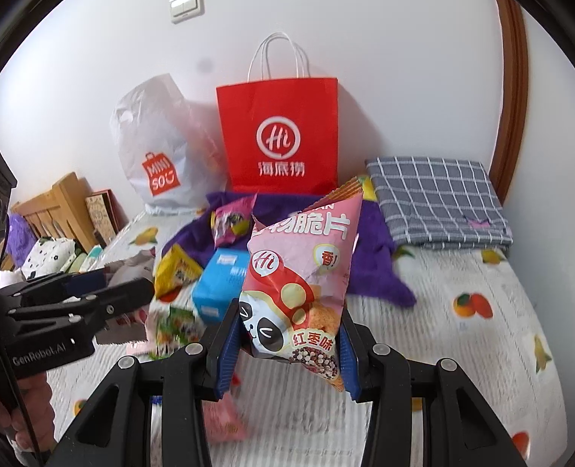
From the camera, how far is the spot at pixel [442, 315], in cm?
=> about 25.4 cm
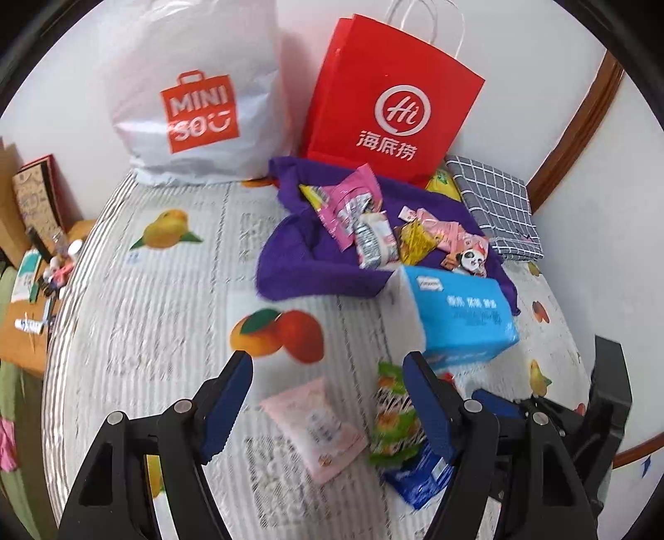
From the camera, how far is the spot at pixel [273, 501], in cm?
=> about 13.3 cm
